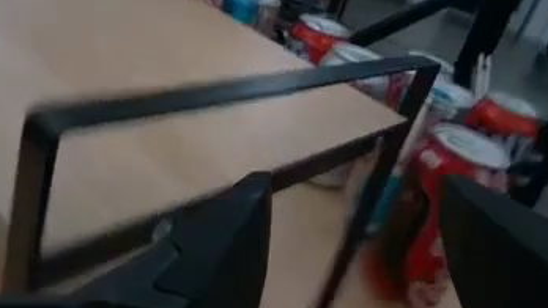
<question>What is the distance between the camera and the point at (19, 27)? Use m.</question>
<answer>I'd say 0.210 m.</answer>
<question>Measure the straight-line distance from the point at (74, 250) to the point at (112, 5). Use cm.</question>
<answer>The distance is about 18.0 cm.</answer>
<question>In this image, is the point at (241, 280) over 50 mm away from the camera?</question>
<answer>Yes.</answer>
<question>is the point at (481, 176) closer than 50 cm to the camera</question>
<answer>Yes.</answer>
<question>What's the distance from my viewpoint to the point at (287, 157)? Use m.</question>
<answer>The camera is 0.185 m from the point at (287, 157).</answer>
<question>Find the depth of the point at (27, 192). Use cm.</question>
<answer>It's 11.1 cm away.</answer>
